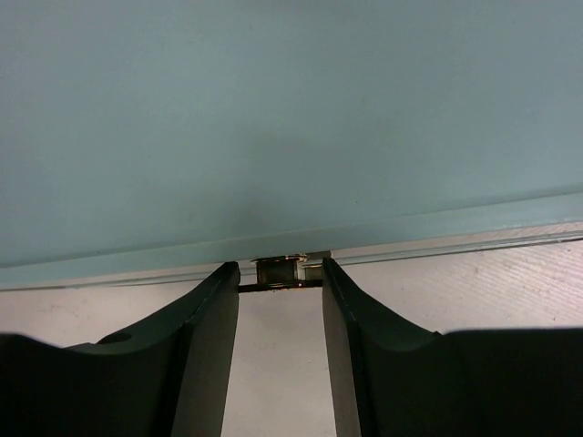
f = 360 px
<question>How far to the side of the end effector does the gold handle seen at (278, 270) lie?</question>
<answer>Looks like 1 millimeter to the left.</answer>
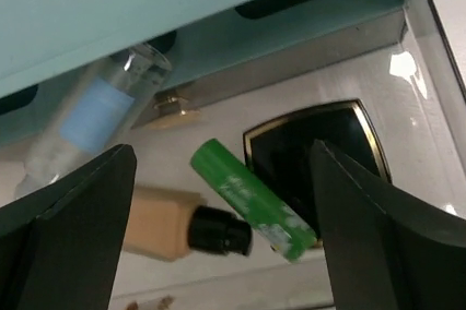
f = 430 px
<question>How far to the side of the end effector does the black square compact seen at (292, 150) lie?</question>
<answer>Looks like 32 millimeters to the right.</answer>
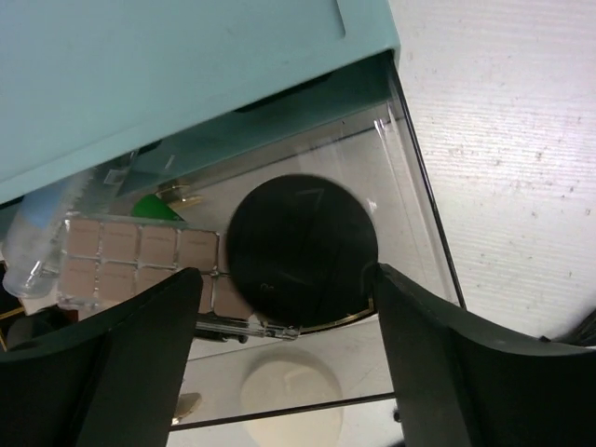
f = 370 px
<question>How far to the side of the end effector does the black round compact lie?</question>
<answer>Looks like 7 millimeters to the right.</answer>
